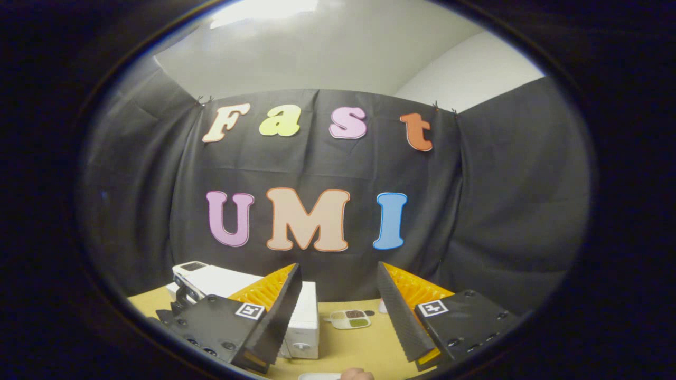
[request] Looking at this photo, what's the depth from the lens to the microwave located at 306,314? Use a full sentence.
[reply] Measured from the camera, the microwave located at 306,314 is 31.7 centimeters away.
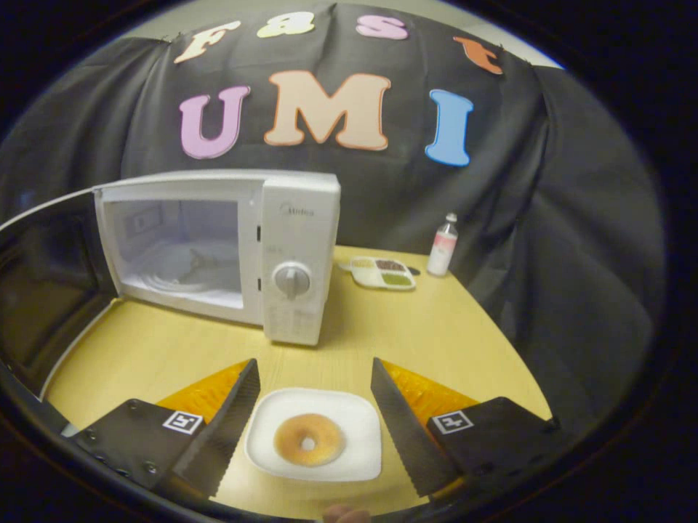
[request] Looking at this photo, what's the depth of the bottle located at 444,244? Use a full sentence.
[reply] Measured from the camera, the bottle located at 444,244 is 60.4 centimeters away.
